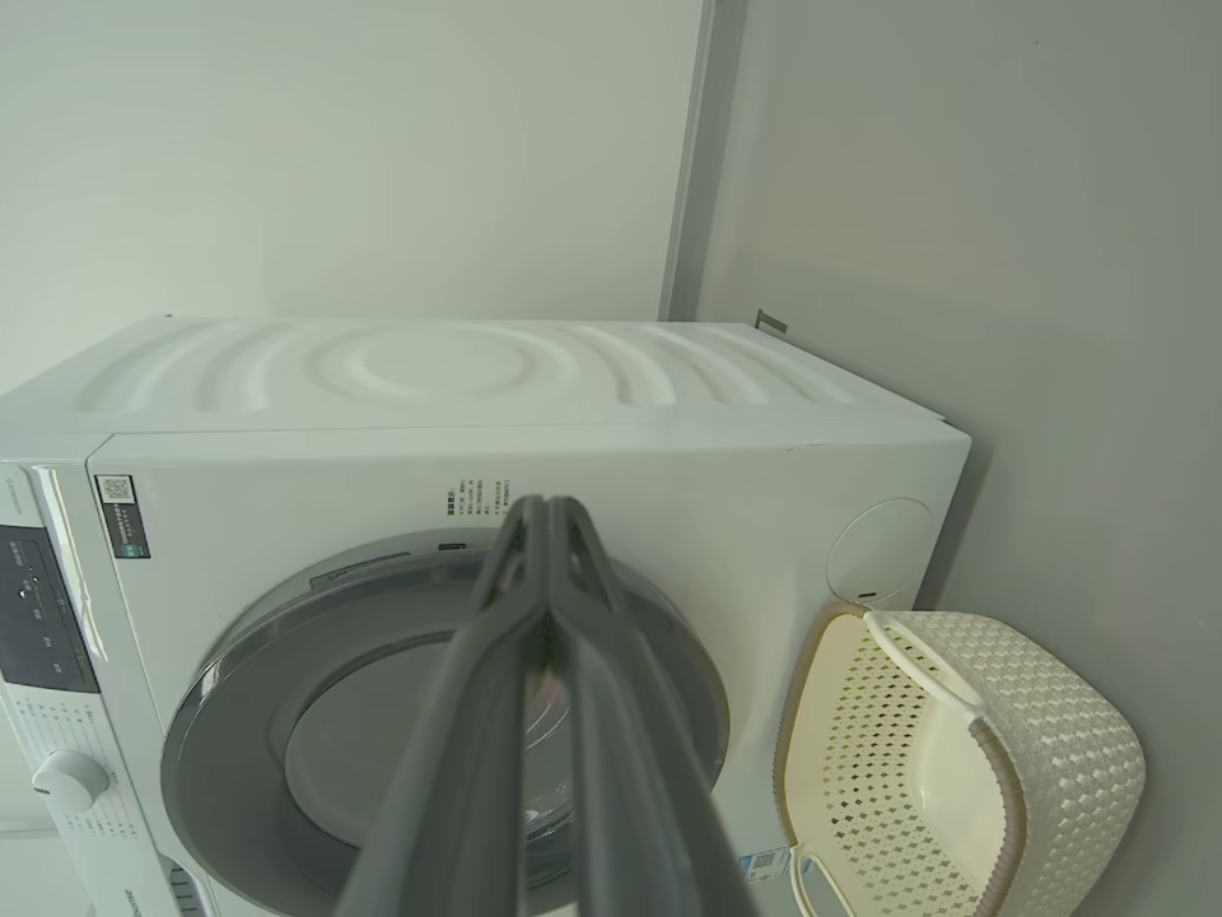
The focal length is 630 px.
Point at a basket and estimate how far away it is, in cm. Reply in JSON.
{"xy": [959, 766], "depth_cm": 52.4}
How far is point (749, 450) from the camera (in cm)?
43.7
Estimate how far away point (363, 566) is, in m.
0.431
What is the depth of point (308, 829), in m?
0.548
